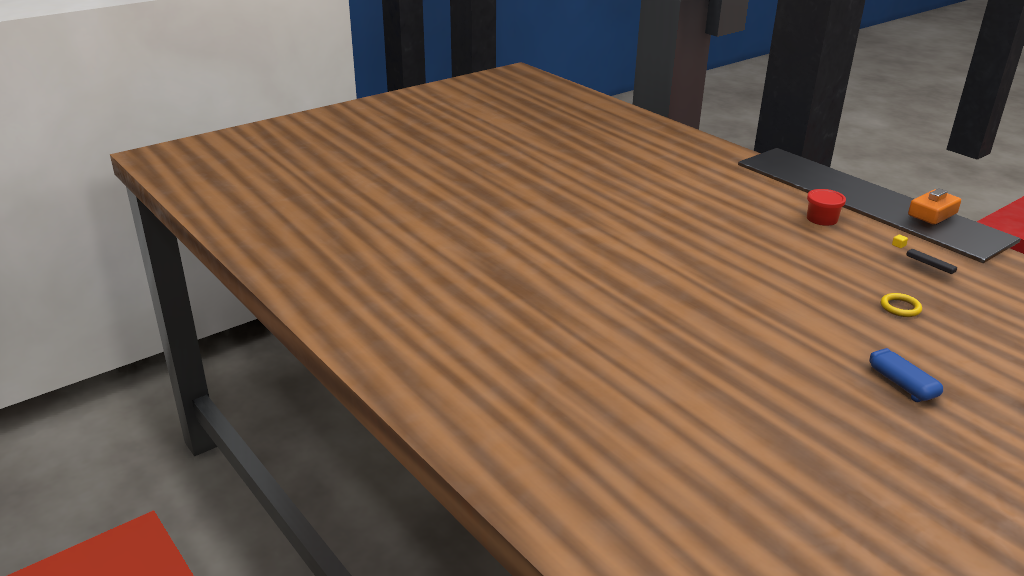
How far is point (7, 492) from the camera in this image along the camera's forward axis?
228.2cm

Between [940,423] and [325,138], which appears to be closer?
[940,423]

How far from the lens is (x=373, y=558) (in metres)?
2.110

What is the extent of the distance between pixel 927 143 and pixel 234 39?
3485mm

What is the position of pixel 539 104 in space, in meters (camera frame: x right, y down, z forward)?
(0.072, -0.483, 2.342)

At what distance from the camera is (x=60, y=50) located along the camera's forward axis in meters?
2.141

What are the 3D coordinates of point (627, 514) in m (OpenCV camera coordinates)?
(0.140, 0.275, 1.079)

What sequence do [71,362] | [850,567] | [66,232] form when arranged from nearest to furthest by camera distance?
[850,567]
[66,232]
[71,362]

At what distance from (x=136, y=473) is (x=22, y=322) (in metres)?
0.501

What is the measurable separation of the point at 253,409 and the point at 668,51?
64.97 inches

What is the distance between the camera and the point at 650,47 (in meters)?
2.802

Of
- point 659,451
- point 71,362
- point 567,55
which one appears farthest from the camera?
point 567,55

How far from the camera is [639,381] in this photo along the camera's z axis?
130.9 cm

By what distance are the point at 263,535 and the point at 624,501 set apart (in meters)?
1.347

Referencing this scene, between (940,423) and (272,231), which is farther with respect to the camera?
(272,231)

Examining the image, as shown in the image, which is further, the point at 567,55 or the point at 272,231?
the point at 567,55

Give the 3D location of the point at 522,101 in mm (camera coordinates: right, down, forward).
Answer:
(28, -495, 2360)

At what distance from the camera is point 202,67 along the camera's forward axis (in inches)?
93.44

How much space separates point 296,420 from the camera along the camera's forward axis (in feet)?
8.338

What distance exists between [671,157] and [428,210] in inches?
23.94

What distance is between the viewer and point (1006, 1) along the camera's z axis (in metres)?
2.500

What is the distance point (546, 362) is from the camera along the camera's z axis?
1347 mm

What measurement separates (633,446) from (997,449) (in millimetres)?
487
